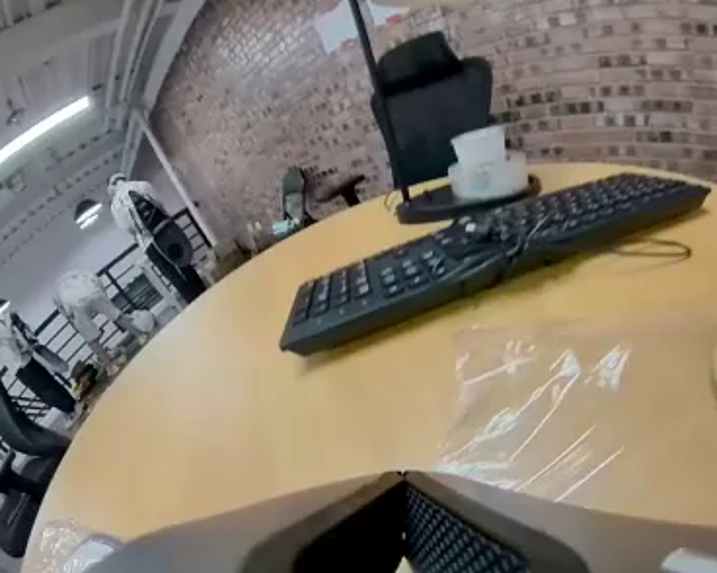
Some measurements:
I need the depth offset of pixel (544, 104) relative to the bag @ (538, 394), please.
Roughly 36.6 inches farther from the camera.

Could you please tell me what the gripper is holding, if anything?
Nothing that can be seen

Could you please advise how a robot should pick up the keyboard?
Grip its edges, avoiding the cable

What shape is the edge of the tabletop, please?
Curved

